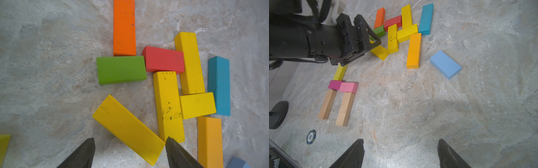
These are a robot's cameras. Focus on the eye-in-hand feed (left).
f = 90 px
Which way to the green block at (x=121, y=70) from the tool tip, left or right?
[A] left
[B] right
A
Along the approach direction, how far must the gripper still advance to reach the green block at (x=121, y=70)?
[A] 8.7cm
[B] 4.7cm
B
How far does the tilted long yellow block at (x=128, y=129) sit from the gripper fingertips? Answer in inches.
0.5in
